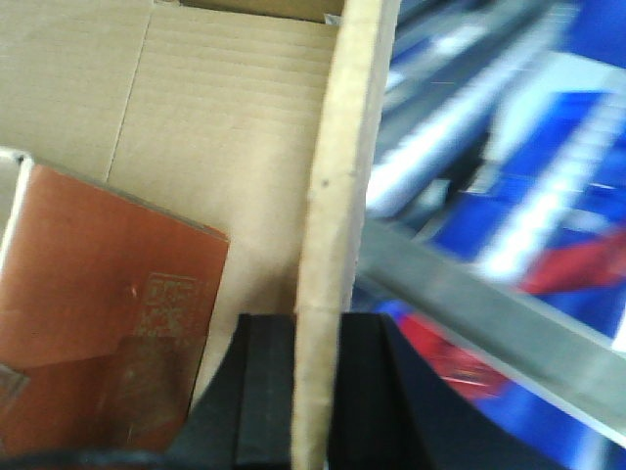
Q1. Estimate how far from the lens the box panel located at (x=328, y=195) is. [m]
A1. approximately 0.081 metres

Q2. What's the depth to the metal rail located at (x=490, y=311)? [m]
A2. approximately 0.373 metres

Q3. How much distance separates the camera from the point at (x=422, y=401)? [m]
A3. approximately 0.077 metres

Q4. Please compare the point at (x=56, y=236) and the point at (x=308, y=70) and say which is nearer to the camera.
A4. the point at (x=56, y=236)

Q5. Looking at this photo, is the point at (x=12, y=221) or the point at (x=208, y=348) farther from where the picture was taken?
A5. the point at (x=208, y=348)

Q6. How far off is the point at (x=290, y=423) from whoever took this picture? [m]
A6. approximately 0.077 metres

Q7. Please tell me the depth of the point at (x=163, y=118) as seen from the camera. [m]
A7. approximately 0.288 metres

